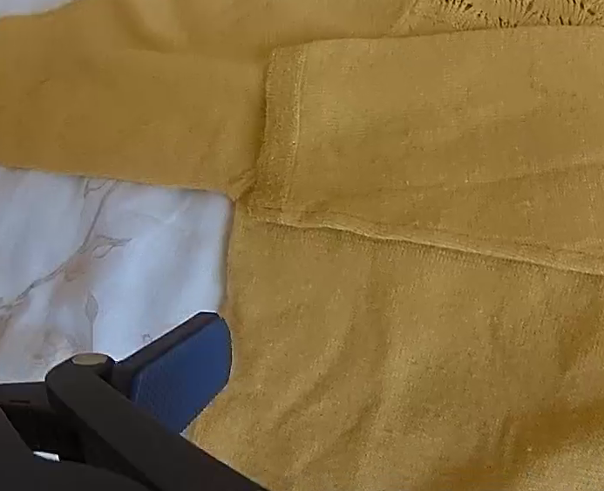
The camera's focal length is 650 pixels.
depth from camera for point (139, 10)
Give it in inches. About 14.0 inches from the camera.
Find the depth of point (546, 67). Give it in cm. That's 24.2 centimeters.
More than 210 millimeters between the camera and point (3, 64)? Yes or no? Yes
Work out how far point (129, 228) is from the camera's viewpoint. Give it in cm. 31.2 centimeters, roughly.
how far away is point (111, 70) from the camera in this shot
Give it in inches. Estimated at 13.7 inches.
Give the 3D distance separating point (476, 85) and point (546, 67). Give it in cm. It's about 3.0 centimeters.
